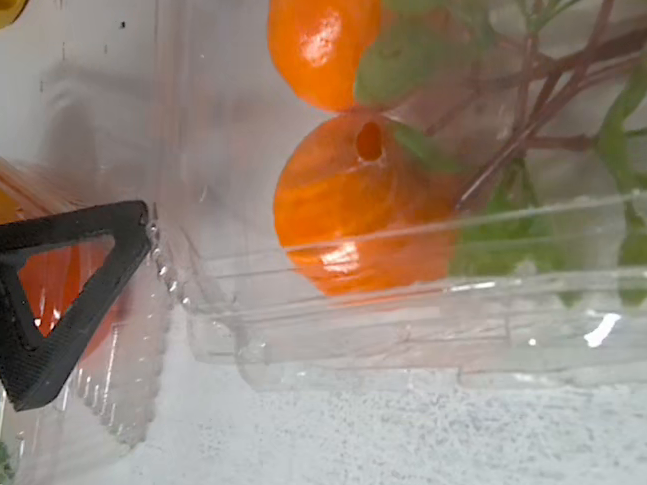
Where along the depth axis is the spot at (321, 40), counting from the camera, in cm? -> Roughly 20.7 centimeters.
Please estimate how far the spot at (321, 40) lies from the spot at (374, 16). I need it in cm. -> Roughly 1.8 centimeters.
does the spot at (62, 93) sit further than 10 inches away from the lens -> Yes.
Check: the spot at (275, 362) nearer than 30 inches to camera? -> Yes.
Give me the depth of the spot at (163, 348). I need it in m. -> Roughly 0.378 meters.
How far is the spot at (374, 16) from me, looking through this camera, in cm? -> Roughly 19.9 centimeters.
